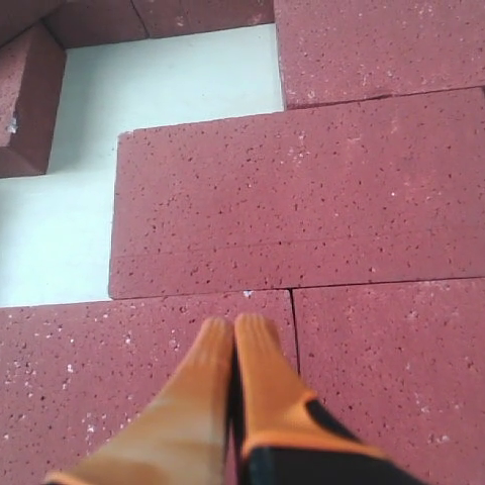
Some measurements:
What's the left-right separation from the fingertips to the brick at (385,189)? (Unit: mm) right by 89
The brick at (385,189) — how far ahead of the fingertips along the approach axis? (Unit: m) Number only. 0.18
